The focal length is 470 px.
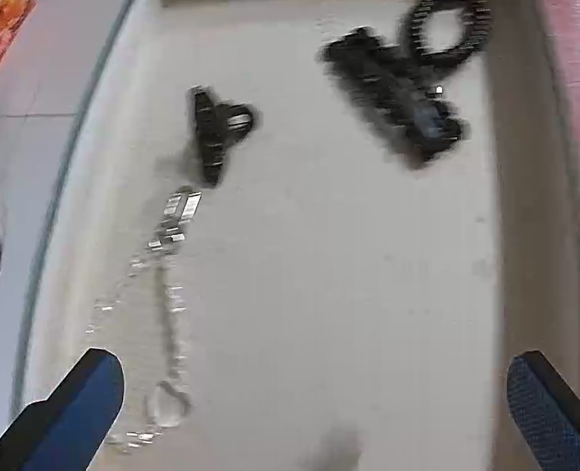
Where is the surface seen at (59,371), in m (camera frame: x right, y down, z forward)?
(-0.101, 0.060, 0.180)

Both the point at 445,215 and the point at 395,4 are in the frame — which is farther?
the point at 395,4

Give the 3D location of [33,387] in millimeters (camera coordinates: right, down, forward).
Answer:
(-105, 62, 162)

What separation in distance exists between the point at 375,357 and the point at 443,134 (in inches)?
3.81

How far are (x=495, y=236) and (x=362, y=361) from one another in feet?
0.244

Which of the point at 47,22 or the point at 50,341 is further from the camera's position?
the point at 47,22

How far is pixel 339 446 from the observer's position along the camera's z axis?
0.161m

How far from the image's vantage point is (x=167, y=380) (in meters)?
0.178

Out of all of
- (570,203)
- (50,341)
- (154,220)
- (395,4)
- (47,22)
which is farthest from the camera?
(47,22)

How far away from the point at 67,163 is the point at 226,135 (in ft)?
0.236

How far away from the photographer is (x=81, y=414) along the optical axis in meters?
0.087

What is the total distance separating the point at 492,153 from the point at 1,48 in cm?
139.5

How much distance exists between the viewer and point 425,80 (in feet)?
0.646

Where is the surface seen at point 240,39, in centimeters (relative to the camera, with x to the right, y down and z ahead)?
(-2.7, -10.3, 23.0)

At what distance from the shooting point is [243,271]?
0.188 meters

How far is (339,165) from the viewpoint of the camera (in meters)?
0.197

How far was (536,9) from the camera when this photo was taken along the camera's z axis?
0.180 meters

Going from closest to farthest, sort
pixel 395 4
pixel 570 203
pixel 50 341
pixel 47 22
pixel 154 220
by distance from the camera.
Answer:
pixel 570 203 < pixel 50 341 < pixel 154 220 < pixel 395 4 < pixel 47 22

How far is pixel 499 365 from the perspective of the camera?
0.161 metres

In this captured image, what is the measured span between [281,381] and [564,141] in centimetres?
14.6

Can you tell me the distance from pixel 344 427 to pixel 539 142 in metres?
0.143

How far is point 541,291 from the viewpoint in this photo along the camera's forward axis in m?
0.163

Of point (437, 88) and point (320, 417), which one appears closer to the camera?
point (320, 417)
